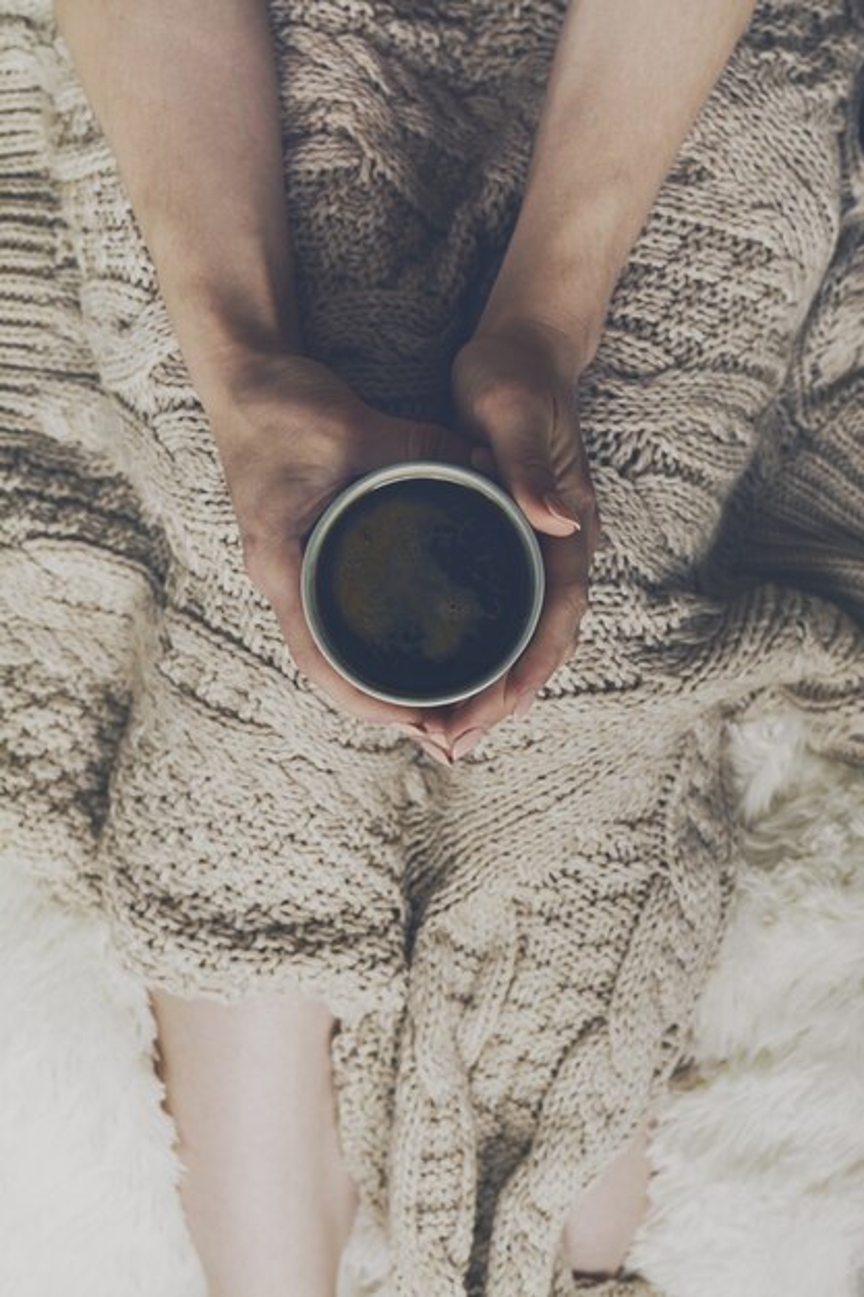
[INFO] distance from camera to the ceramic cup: 691 mm.
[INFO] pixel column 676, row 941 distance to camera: 886 mm.
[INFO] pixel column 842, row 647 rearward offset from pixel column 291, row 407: 122 mm.
